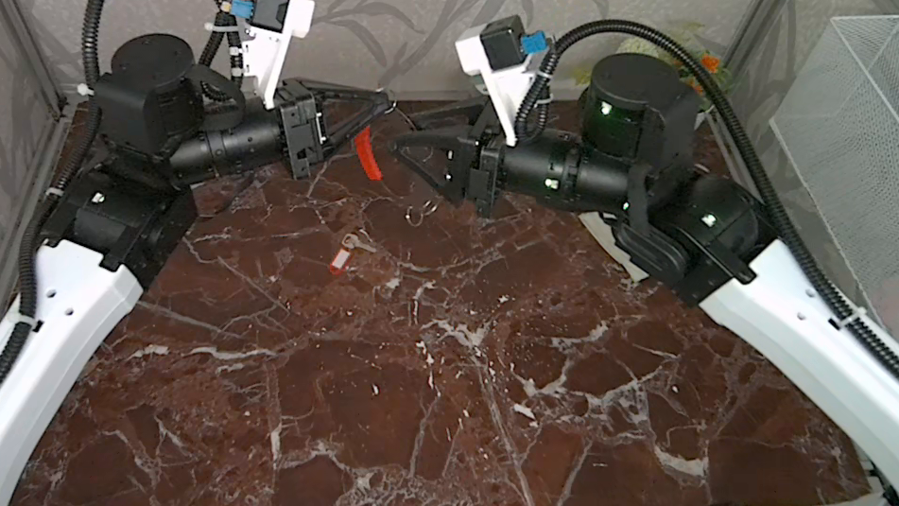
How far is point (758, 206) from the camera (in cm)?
48.4
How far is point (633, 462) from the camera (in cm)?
84.9
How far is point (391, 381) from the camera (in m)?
0.91
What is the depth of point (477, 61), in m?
0.53
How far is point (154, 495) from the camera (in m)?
0.82
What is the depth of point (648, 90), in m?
0.47
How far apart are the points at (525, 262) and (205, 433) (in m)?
0.51
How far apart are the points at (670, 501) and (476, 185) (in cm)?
54.9
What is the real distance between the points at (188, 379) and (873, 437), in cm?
73.5
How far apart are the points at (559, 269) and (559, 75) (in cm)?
56.7
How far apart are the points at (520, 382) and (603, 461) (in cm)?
13.1
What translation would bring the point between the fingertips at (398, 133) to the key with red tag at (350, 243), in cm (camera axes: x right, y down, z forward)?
-4.6, 14.9, 44.2
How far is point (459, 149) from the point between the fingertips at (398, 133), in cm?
8.0
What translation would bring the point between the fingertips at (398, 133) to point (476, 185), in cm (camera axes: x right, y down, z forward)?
5.6, 4.3, -7.0
